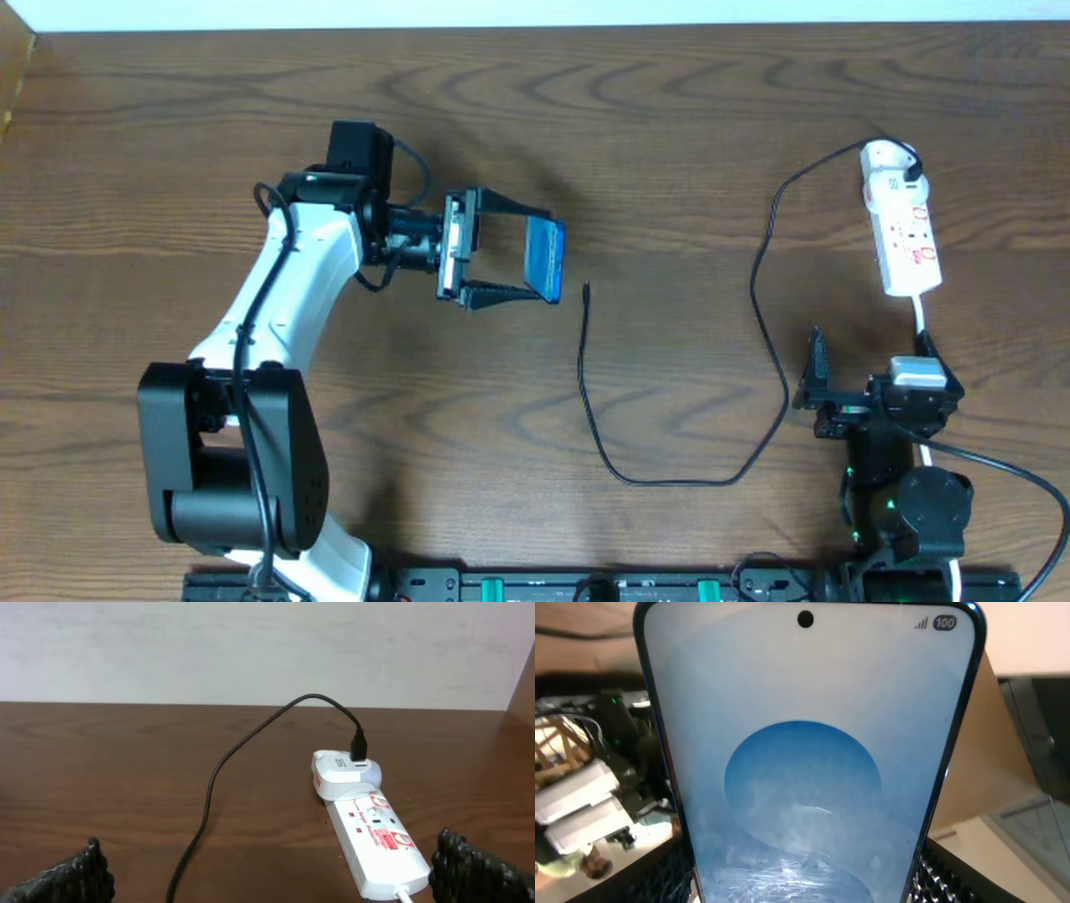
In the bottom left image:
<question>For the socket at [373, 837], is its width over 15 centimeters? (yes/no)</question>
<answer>No.</answer>
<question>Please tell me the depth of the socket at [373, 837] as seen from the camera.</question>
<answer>Roughly 29.8 centimeters.</answer>
